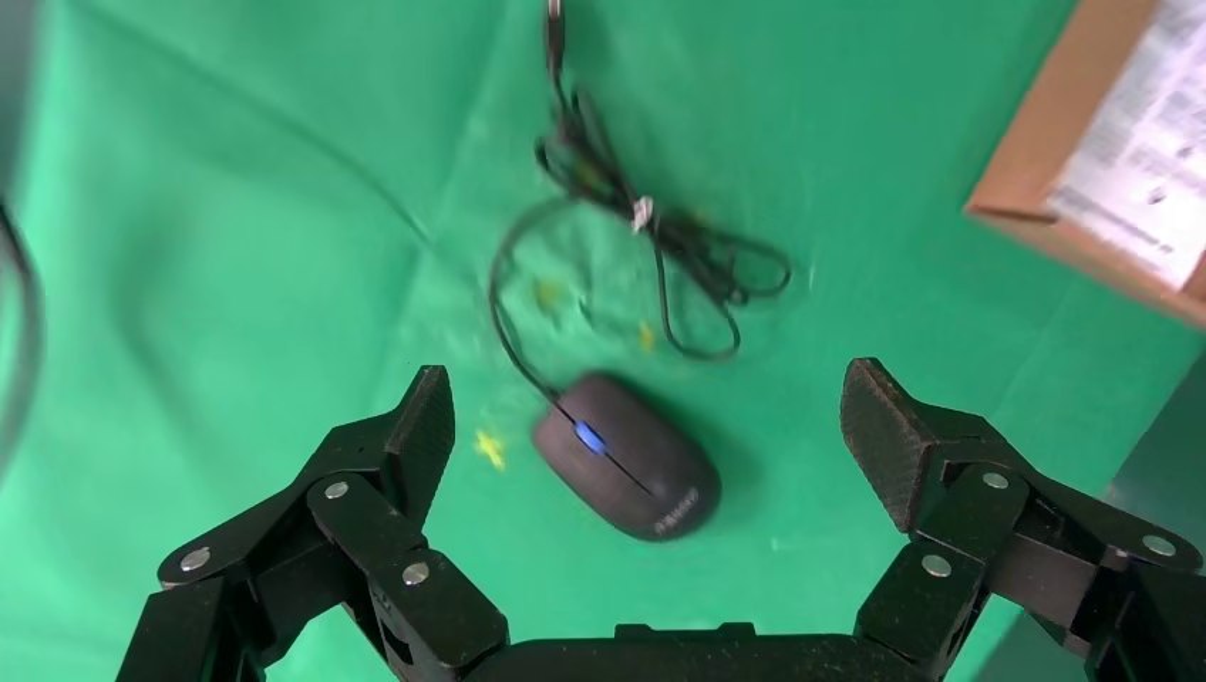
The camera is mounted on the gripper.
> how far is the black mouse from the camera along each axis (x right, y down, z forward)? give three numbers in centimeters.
[1.3, 6.1, 33.0]
